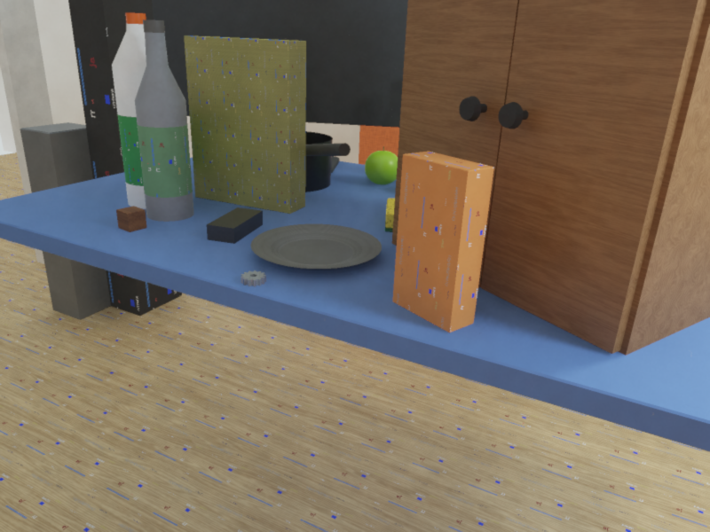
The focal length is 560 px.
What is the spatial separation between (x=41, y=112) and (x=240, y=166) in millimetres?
1951

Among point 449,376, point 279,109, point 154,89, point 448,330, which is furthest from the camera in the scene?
point 449,376

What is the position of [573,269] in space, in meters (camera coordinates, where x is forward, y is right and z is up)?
(0.588, 0.228, -0.003)

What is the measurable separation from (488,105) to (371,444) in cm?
114.3

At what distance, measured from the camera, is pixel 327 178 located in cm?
114.9

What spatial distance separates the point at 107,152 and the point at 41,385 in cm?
81.5

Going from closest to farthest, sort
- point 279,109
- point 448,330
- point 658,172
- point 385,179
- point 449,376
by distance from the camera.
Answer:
point 658,172 → point 448,330 → point 279,109 → point 385,179 → point 449,376

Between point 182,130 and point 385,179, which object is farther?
point 385,179

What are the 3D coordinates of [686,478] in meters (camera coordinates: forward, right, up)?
(1.482, 0.872, -0.559)

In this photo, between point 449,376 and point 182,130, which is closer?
point 182,130

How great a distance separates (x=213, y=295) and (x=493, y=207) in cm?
36.1

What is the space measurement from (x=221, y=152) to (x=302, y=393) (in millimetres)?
981

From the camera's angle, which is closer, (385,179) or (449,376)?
(385,179)

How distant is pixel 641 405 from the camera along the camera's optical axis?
49.8 centimetres

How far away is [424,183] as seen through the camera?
22.99 inches

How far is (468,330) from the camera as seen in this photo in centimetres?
60.9

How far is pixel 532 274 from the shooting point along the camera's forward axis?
0.636 meters

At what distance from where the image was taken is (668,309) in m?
0.592

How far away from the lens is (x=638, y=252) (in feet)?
1.734

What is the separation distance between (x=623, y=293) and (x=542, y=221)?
0.114 meters

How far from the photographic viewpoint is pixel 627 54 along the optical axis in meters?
0.501

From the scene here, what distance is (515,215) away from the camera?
0.641 meters

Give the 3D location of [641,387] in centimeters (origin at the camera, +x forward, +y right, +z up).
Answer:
(51.8, 26.4, -11.2)
